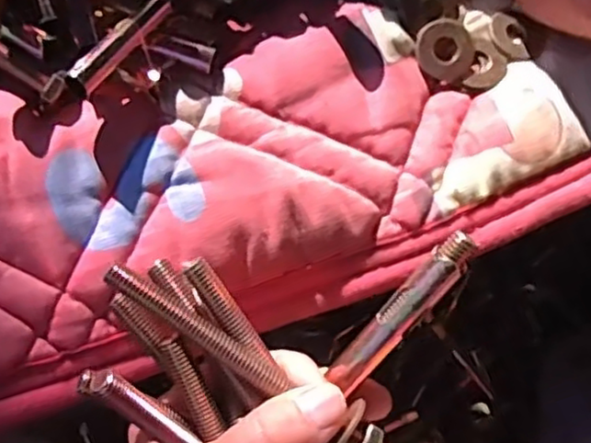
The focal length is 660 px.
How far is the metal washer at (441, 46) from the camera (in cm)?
28.1
